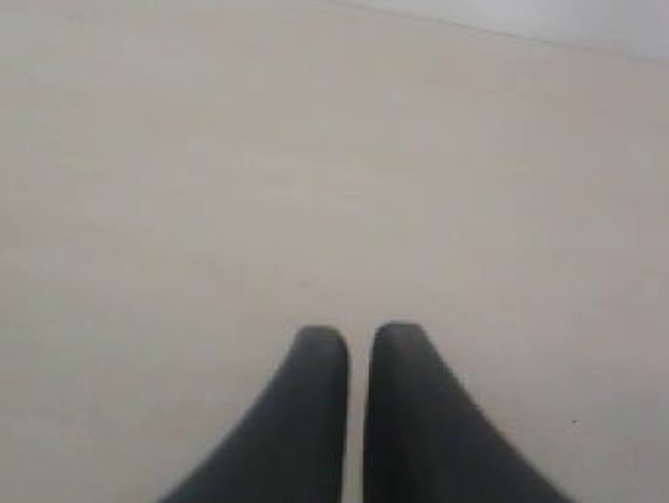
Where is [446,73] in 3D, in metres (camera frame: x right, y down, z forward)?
(0.075, -0.119, 0.640)

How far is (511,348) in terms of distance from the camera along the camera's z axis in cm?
43.7

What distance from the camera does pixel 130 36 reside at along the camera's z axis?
0.602 metres

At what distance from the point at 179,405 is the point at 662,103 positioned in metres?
0.453

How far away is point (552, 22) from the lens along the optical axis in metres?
0.702

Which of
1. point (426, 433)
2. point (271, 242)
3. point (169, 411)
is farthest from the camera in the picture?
point (271, 242)

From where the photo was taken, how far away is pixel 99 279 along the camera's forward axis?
0.419 meters

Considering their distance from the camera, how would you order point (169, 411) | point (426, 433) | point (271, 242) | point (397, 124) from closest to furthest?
point (426, 433)
point (169, 411)
point (271, 242)
point (397, 124)

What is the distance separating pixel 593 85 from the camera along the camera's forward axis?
67.6 centimetres

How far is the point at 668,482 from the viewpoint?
0.393m

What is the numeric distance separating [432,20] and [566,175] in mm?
194

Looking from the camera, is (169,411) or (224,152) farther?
(224,152)

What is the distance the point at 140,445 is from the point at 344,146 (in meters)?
0.238

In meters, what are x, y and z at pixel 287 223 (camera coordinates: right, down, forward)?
(-0.023, -0.014, 0.475)

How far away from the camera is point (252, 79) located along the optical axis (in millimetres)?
584

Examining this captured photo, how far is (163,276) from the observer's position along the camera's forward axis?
0.428 metres

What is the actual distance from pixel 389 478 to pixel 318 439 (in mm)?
11

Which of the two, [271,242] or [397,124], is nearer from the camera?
[271,242]

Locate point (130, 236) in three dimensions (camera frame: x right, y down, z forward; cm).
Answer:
(-9.3, -0.7, 44.6)

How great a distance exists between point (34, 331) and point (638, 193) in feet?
1.164

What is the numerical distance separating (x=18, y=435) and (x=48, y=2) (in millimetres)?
358

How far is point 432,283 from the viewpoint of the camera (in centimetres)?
46.1

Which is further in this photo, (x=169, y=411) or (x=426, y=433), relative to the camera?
(x=169, y=411)
